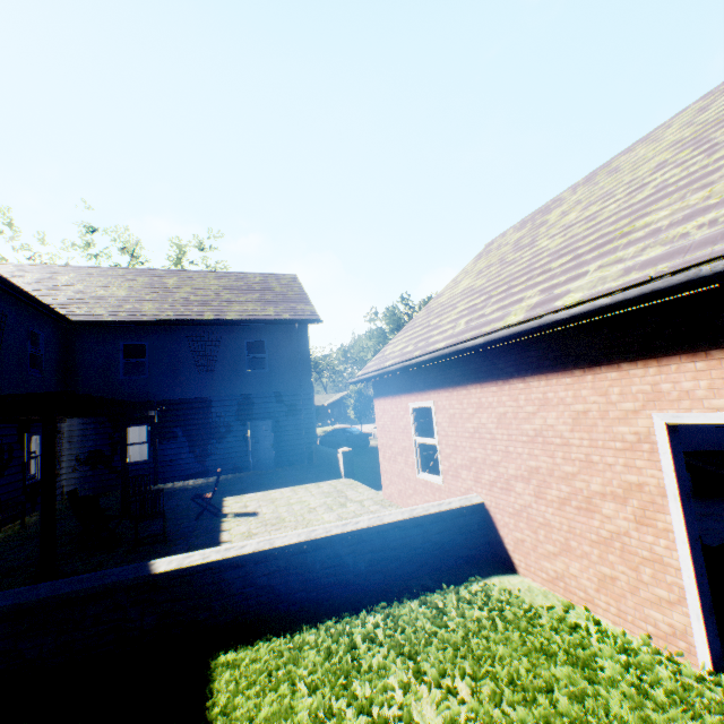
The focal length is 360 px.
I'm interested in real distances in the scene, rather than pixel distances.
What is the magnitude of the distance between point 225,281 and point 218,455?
1017cm

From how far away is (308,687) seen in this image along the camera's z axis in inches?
128

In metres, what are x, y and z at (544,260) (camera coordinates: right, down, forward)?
(2.97, -1.65, 5.89)

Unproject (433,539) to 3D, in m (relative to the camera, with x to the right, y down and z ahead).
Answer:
(1.07, 2.64, 5.39)

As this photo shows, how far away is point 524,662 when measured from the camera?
10.7 ft

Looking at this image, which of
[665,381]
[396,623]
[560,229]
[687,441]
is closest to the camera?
[665,381]

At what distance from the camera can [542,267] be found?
223 inches

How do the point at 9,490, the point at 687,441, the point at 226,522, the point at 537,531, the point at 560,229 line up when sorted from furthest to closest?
the point at 687,441 → the point at 9,490 → the point at 226,522 → the point at 560,229 → the point at 537,531

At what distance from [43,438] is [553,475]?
8.04 m

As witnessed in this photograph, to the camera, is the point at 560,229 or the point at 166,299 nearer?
the point at 560,229

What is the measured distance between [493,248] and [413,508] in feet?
28.0

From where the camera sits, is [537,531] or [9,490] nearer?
[537,531]

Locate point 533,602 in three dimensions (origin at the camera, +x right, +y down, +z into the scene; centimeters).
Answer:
(204, 286, 430)

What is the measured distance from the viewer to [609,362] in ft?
12.4

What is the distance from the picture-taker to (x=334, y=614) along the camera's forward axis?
14.3ft

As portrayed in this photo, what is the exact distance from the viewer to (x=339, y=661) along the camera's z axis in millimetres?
3582

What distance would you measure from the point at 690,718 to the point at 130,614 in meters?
5.17

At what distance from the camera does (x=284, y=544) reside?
466cm

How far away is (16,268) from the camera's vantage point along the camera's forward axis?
18.2 meters

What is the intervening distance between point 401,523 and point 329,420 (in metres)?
66.3

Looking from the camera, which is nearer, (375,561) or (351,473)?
(375,561)

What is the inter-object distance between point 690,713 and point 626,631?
3.76ft

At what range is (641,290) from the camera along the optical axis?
3.03 meters
